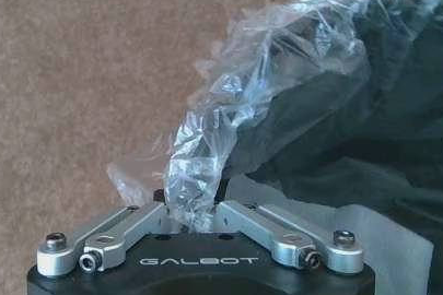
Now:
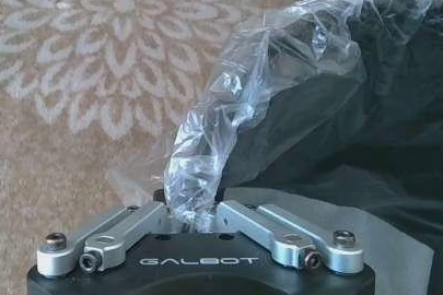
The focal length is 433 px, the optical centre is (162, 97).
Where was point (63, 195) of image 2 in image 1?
out of view
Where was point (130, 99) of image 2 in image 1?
out of view
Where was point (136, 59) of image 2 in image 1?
out of view
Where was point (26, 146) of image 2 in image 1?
out of view
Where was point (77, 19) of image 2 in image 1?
out of view
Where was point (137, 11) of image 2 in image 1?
out of view
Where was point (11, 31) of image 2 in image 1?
out of view
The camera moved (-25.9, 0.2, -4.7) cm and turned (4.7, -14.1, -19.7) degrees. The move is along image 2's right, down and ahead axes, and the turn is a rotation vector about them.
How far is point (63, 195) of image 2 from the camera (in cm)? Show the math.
Same point in image 1: out of view, so can't triangulate
Depth ≈ 48.0 cm
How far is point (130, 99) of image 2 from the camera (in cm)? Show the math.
Same point in image 1: out of view, so can't triangulate
Depth ≈ 55.6 cm
